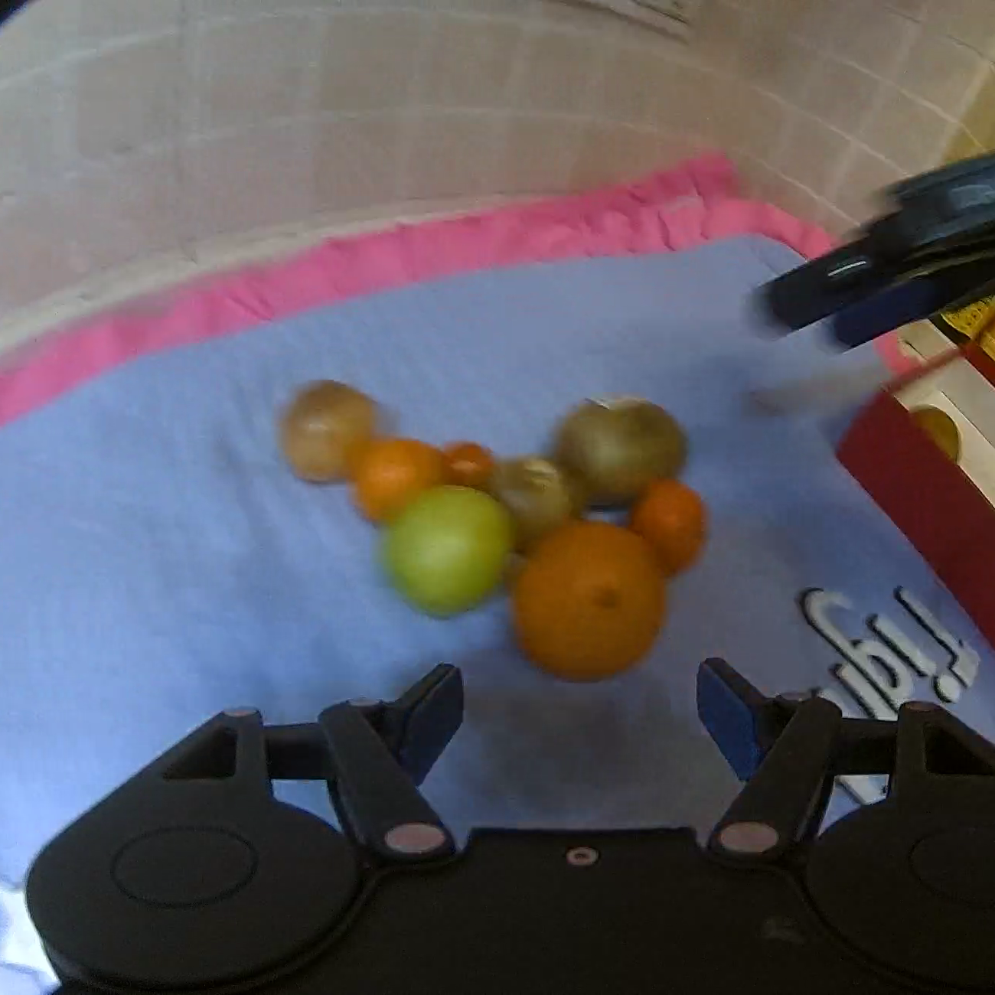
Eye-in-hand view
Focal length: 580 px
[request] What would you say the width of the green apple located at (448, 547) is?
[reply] ~49 mm
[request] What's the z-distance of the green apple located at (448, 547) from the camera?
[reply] ~195 mm
